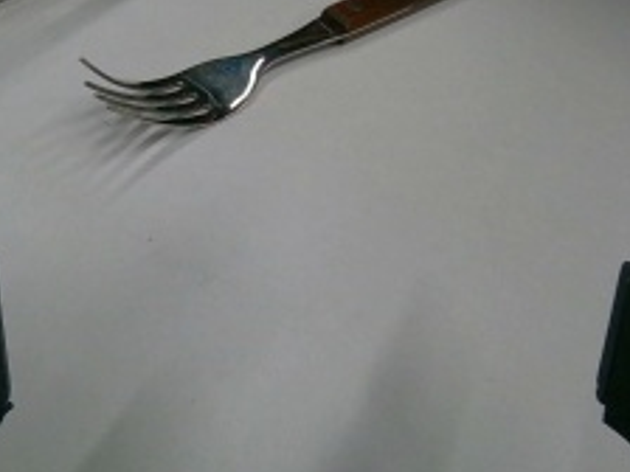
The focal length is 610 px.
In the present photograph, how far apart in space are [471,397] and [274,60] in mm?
125

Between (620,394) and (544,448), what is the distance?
0.173 ft

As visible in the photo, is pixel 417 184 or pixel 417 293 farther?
pixel 417 184

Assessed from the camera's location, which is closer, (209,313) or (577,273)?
(209,313)

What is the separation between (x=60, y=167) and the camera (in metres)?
0.16

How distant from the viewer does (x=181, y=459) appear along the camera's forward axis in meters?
0.12

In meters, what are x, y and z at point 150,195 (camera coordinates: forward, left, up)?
(0.159, 0.044, 0.011)

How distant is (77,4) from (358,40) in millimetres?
102

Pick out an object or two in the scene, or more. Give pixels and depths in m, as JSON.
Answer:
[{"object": "fork", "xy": [243, 68], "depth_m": 0.199}]

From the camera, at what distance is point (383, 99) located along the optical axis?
21.0 centimetres

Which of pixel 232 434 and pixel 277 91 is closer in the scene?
pixel 232 434

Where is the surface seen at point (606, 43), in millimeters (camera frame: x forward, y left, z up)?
(273, -122, 82)

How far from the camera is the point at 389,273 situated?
0.530ft

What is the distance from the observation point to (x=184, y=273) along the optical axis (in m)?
0.14

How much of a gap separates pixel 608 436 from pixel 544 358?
0.02m

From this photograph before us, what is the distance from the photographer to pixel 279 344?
0.459ft

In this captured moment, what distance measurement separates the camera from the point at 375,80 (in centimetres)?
21.6

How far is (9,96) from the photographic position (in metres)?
0.17
